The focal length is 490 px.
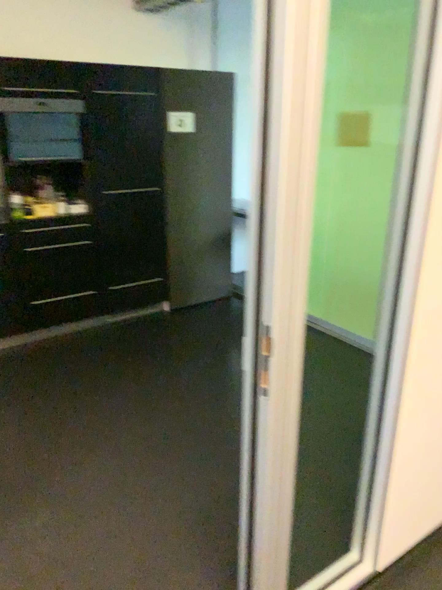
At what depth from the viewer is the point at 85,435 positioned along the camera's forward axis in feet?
8.24

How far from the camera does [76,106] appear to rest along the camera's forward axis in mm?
3213

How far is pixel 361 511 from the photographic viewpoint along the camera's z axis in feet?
5.51

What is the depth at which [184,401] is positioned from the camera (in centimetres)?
285

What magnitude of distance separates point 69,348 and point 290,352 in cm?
267

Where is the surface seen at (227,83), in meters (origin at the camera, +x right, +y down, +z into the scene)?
(0.06, -1.64, 3.89)

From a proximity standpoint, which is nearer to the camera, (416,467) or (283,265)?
(283,265)

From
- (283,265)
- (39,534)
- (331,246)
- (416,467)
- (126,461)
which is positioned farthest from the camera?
(331,246)

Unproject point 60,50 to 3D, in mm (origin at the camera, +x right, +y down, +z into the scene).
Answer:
(-1183, -1754, 3592)

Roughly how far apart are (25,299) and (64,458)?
1412 millimetres

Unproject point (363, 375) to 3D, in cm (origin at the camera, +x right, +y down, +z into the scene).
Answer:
(91, 55, 310)

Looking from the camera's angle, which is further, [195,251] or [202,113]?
[195,251]

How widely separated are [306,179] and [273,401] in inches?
20.1

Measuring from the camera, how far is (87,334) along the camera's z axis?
3.65 meters

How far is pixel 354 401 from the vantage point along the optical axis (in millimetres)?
2844

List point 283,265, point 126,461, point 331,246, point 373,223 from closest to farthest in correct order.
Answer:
point 283,265, point 126,461, point 373,223, point 331,246

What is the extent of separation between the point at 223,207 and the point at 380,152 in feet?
4.59

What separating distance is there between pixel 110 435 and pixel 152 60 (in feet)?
9.91

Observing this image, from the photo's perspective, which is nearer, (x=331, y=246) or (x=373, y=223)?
(x=373, y=223)

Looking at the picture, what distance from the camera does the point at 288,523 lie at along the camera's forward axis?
49.4 inches

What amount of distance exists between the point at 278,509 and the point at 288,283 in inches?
23.6

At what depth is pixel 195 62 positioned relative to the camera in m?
4.23

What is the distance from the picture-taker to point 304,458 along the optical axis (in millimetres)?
2332
